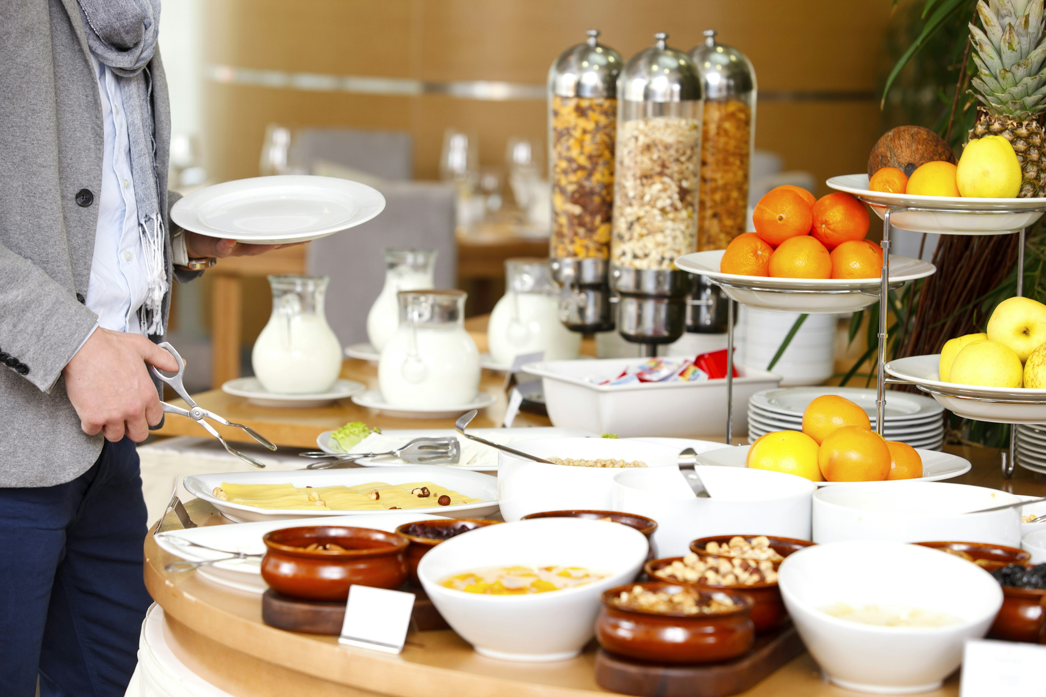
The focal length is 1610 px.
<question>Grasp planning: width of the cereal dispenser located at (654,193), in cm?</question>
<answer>approx. 11.8 centimeters</answer>
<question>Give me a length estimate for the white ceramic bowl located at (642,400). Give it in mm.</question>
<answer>approx. 358 millimeters</answer>
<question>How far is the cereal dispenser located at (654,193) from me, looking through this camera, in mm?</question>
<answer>approx. 2399 millimeters</answer>
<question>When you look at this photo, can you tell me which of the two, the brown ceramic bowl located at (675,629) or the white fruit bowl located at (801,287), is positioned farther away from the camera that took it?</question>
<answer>the white fruit bowl</answer>
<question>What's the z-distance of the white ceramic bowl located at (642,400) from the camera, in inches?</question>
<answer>approx. 87.8 inches</answer>
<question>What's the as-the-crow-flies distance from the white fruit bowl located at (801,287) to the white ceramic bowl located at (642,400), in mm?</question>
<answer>approx. 430 millimeters</answer>
